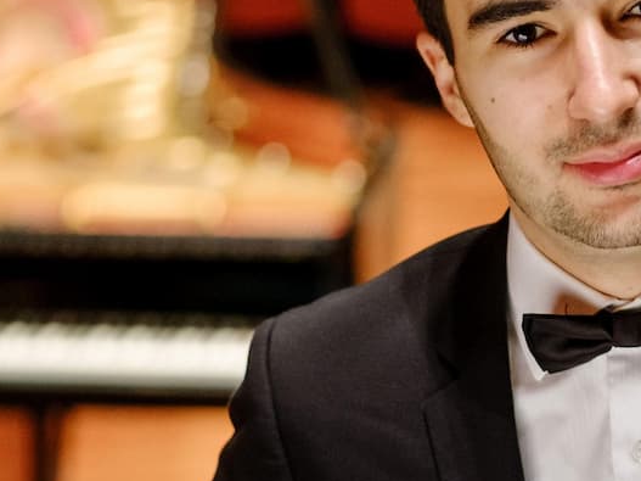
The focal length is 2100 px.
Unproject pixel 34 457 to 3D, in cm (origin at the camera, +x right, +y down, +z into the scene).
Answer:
(-51, 39, 377)

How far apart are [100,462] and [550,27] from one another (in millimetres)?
3402

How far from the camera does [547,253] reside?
1.29 m

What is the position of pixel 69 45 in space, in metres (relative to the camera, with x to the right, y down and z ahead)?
(-0.49, -0.38, 4.16)

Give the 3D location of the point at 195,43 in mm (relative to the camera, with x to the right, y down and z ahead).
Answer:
(-244, -386, 4149)

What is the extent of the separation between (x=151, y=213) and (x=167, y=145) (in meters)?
0.28

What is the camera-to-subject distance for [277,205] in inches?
142

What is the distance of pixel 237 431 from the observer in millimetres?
1325

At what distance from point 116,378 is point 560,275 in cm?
222

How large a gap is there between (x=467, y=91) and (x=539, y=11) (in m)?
0.07

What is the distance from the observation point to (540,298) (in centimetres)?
130

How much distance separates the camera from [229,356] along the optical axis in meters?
3.44

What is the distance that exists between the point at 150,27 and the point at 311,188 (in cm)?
73

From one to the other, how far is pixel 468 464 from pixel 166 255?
2.26m

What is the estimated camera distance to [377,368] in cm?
131

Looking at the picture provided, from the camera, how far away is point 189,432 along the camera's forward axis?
4.64 m

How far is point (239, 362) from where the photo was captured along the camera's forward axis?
11.2 ft

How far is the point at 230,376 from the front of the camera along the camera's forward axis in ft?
11.2
